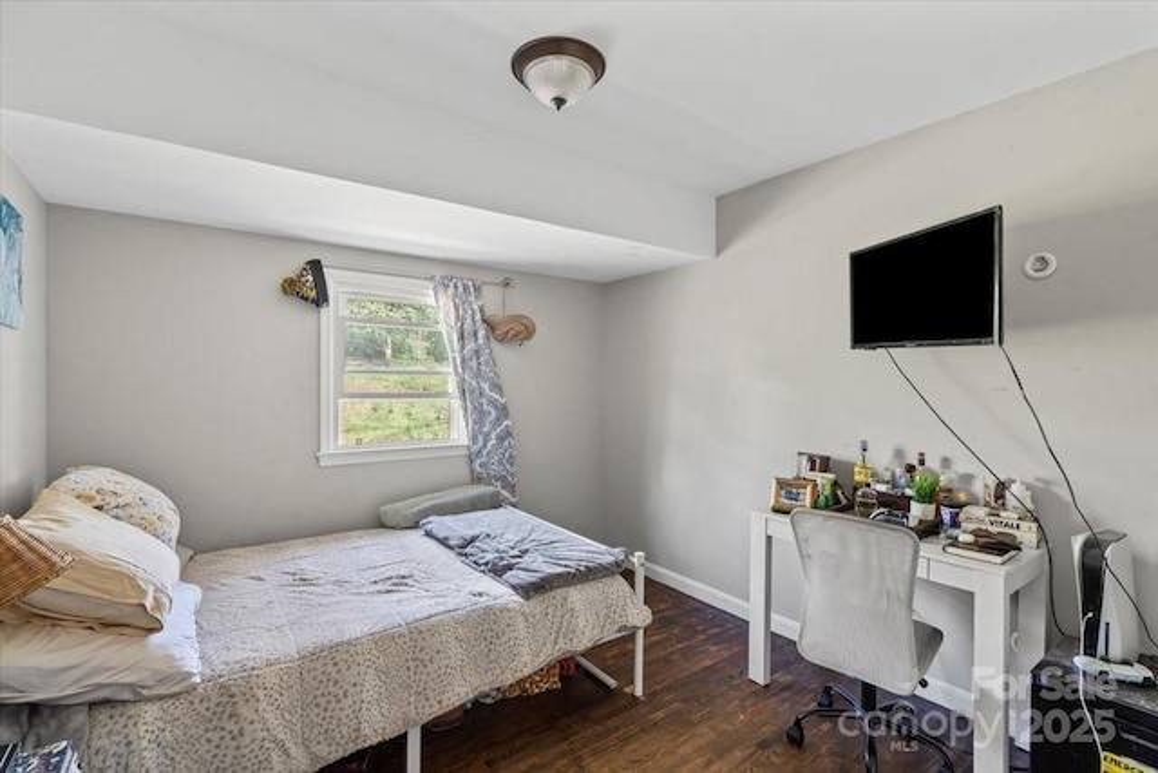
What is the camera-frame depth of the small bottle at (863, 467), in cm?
253.7
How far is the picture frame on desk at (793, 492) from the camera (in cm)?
258.6
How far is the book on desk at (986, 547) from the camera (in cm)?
192.4
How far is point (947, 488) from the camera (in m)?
2.31
